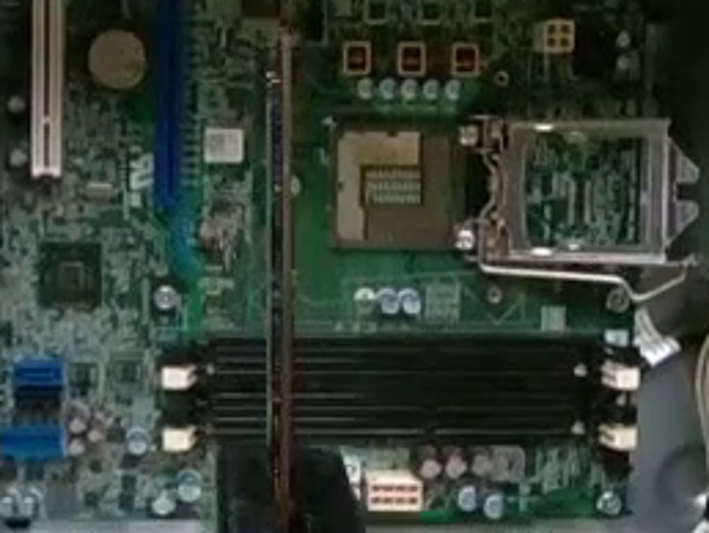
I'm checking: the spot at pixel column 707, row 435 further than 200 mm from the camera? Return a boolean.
True
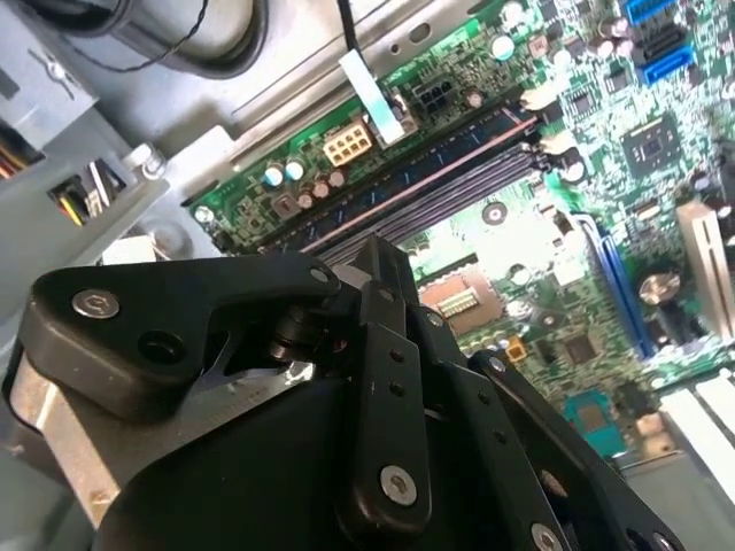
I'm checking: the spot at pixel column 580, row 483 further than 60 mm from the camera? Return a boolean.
True
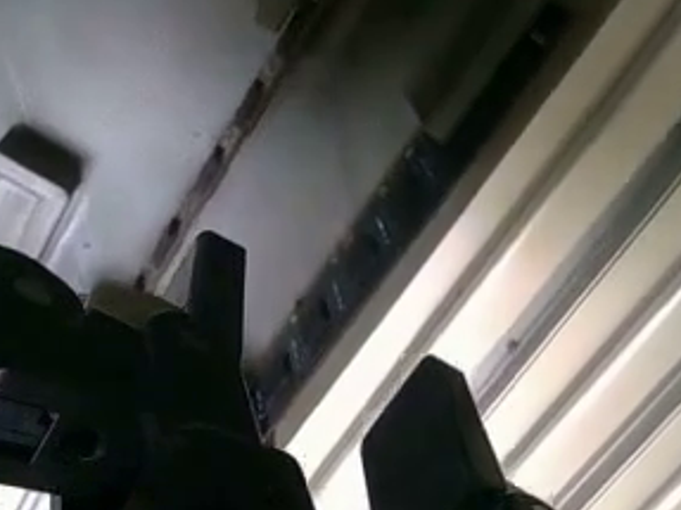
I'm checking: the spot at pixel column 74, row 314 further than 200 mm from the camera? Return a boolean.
False
